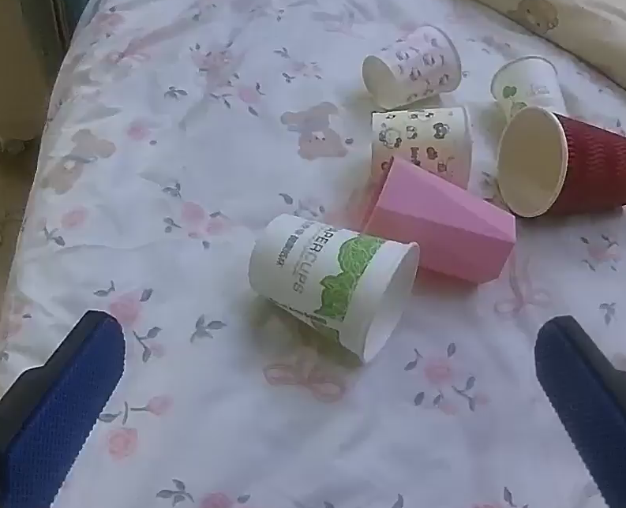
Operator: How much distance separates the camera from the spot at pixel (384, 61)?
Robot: 15 in
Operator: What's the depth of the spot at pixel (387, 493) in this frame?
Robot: 9 in
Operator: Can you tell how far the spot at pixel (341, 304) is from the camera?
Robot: 10 in
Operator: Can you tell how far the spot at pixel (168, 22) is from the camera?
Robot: 18 in
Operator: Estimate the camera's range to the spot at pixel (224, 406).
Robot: 10 in
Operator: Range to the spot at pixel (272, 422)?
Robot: 10 in
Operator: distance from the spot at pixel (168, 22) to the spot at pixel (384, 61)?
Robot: 9 in
